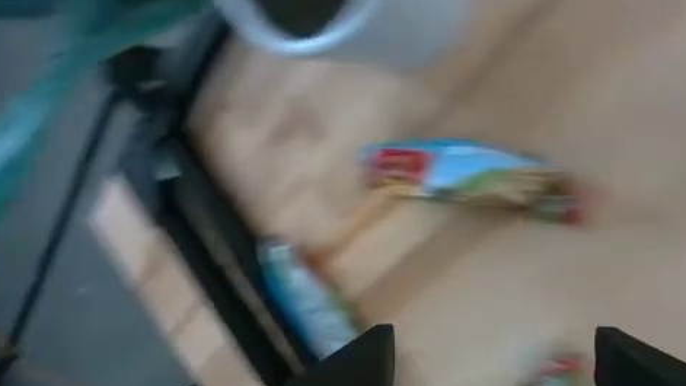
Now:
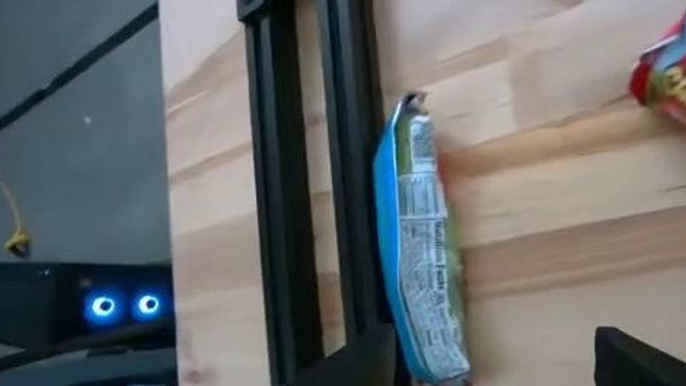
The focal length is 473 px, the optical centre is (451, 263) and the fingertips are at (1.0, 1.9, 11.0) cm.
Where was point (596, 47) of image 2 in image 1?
[345, 163]
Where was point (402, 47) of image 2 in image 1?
[250, 203]
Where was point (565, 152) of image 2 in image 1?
[362, 229]
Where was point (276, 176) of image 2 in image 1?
[228, 310]
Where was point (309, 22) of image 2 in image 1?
[193, 208]
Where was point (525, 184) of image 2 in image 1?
[354, 255]
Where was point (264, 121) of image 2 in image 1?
[203, 280]
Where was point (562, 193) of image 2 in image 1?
[374, 252]
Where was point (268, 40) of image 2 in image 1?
[177, 230]
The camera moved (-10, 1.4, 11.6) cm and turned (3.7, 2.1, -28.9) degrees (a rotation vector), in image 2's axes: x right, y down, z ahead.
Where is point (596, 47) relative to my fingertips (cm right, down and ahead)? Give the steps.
Match in image 1: (345, 163)
Lens distortion: small
Without the rotation = (345, 163) rotated by (-3.7, -2.1, 28.9) degrees = (383, 150)
Disparity in x = 383 - 596 = -213 px
Pixels from centre = 383 - 451 = -68 px
Depth = (focal length × move right - pixels from centre × move ahead) / disparity = (473 × (-10) - (-68) × 11.6) / (-213) = (-4730 - (-788.8)) / (-213) = -3941.2 / (-213) = 18.5 cm
Right of the camera = (x - centre x) × depth / focal length = (596 - 451) × 18.5 / 473 = 5.7 cm
Down from the camera = (y - centre y) × depth / focal length = (47 - 263) × 18.5 / 473 = -8.4 cm
From the fingertips = (right, down, depth) - fingertips = (5.7, -8.4, 18.5) - (1.0, 1.9, 11.0) = (4.7, -10.3, 7.5) cm
Would closing now pinch that exact spot? no
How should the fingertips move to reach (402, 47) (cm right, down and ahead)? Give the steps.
Match in image 1: (250, 203)
Lens distortion: small
Without the rotation = (250, 203) rotated by (-3.7, -2.1, 28.9) degrees = (280, 138)
Disparity in x = 280 - 402 = -122 px
Pixels from centre = 280 - 451 = -171 px
Depth = (focal length × move right - pixels from centre × move ahead) / disparity = (473 × (-10) - (-171) × 11.6) / (-122) = (-4730 - (-1983.6)) / (-122) = -2746.4 / (-122) = 22.5 cm
Right of the camera = (x - centre x) × depth / focal length = (402 - 451) × 22.5 / 473 = -2.3 cm
Down from the camera = (y - centre y) × depth / focal length = (47 - 263) × 22.5 / 473 = -10.3 cm
From the fingertips = (right, down, depth) - fingertips = (-2.3, -10.3, 22.5) - (1.0, 1.9, 11.0) = (-3.3, -12.2, 11.5) cm
Would closing now pinch that exact spot? no
